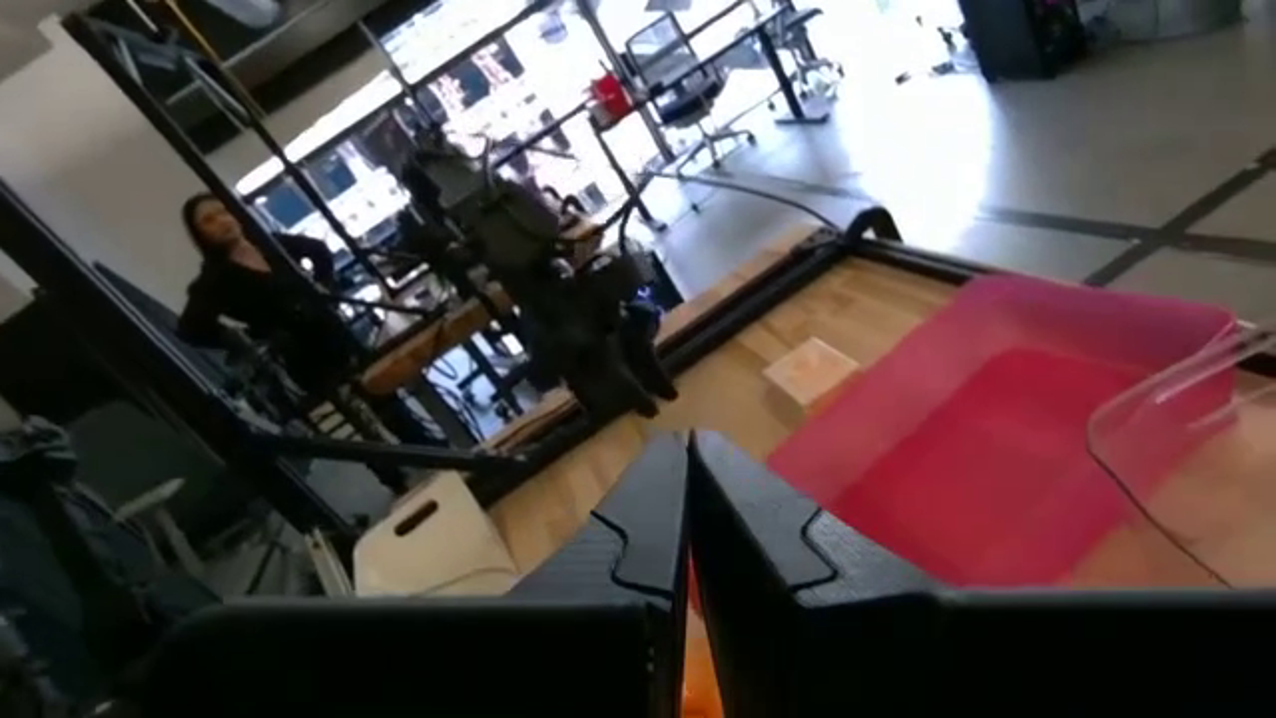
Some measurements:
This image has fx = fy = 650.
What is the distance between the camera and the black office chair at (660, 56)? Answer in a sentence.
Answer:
It's about 4238 millimetres away.
